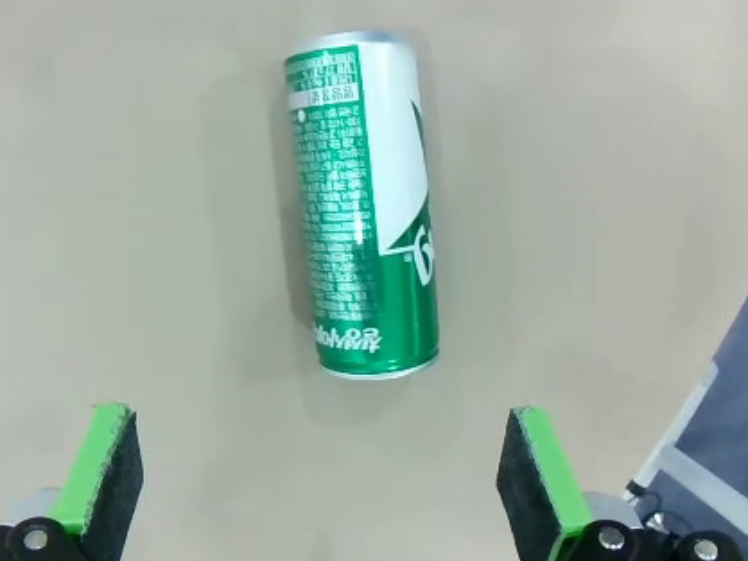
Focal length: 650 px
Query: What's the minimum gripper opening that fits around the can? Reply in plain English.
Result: The estimated width of the can is 47 mm.
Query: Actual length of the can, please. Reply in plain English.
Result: At full length, the can measures close to 130 mm.
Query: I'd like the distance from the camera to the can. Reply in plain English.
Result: Looking through the camera, the can is about 227 mm away.
